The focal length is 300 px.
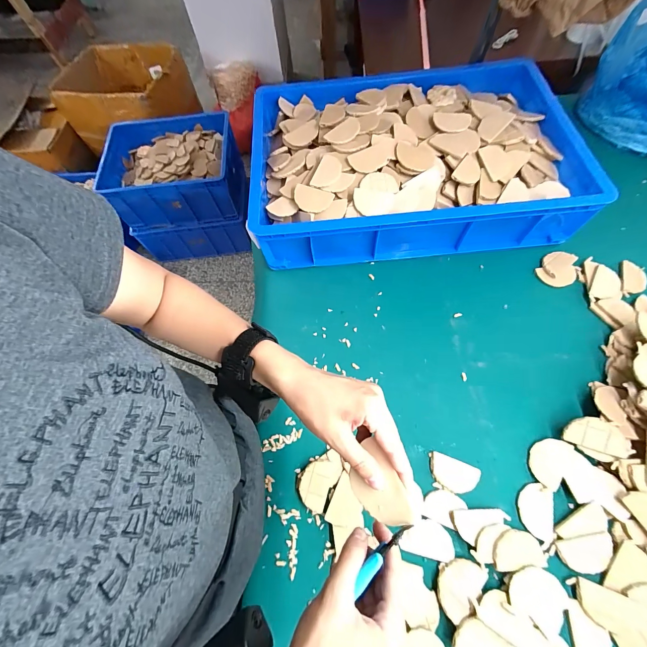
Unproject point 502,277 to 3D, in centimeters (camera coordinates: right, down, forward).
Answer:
(34.0, -8.8, 57.3)

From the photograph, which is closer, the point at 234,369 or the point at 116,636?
the point at 116,636

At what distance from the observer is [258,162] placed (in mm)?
600

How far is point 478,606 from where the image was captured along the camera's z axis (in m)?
0.369

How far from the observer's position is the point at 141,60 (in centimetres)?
167.9

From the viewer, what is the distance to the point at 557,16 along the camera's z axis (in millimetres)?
456

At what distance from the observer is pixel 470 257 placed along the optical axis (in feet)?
1.934

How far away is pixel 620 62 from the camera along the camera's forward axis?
0.692m

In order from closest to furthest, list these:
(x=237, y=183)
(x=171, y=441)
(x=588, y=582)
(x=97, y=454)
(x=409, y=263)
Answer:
(x=97, y=454), (x=171, y=441), (x=588, y=582), (x=409, y=263), (x=237, y=183)

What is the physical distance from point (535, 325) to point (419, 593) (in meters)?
0.451

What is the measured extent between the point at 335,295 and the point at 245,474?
0.347 m

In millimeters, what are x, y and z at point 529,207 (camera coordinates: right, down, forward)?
(337, -189, 493)

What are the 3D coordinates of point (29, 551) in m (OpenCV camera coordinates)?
(-0.124, 0.096, 0.128)

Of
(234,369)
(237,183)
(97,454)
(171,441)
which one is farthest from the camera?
(237,183)

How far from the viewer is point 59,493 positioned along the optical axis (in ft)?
0.462

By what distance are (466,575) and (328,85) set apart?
0.916 m

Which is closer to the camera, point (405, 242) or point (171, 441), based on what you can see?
point (171, 441)

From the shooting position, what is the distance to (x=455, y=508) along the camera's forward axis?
42.3 centimetres

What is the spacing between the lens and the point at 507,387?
495mm

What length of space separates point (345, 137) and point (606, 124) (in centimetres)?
64.0

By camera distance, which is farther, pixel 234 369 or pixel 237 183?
pixel 237 183

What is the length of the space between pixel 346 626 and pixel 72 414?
0.222 metres

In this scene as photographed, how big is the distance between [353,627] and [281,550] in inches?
9.91
